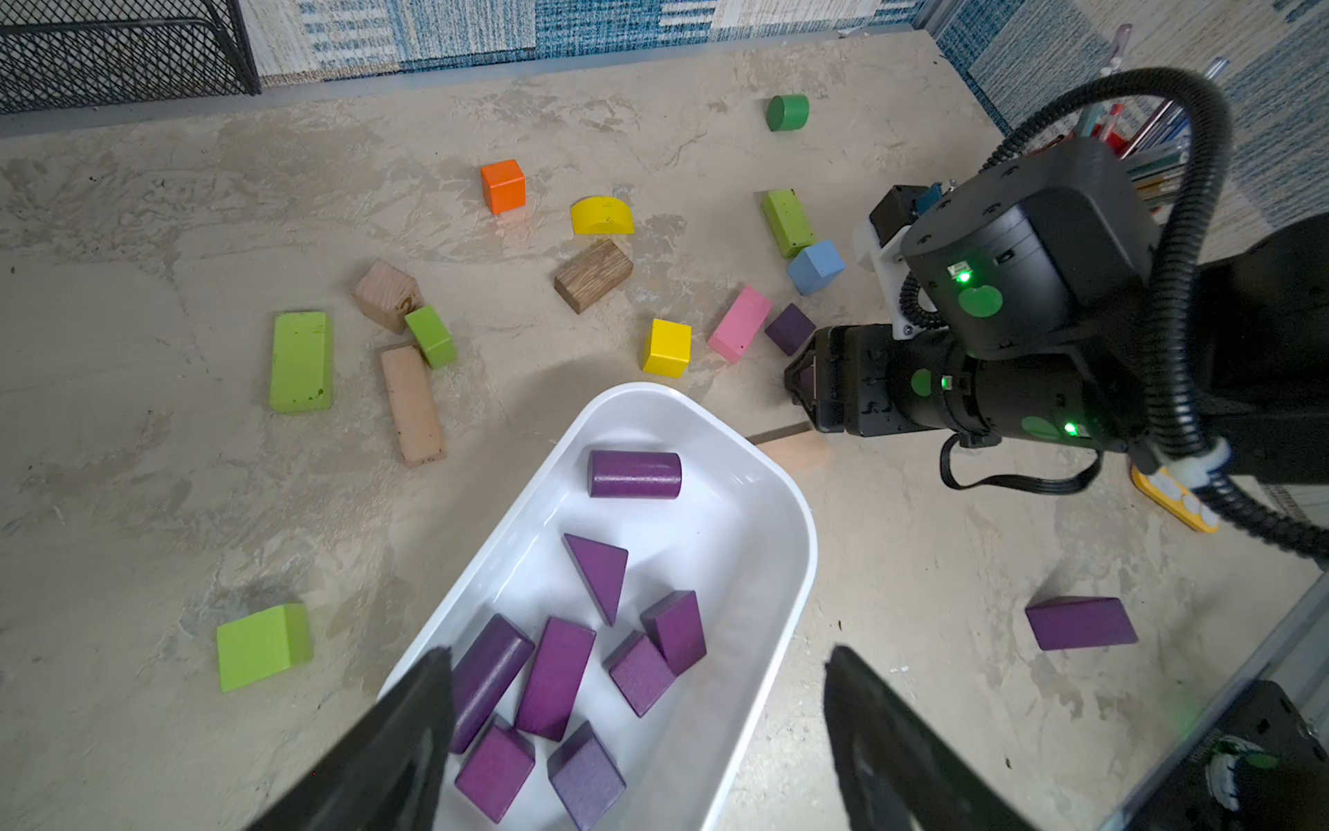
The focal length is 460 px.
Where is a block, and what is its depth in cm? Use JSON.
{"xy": [265, 645], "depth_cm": 23.0}
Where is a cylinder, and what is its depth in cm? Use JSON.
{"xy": [630, 474], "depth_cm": 29.7}
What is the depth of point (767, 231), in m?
0.430
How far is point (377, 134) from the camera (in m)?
0.376
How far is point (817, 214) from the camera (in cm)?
45.1
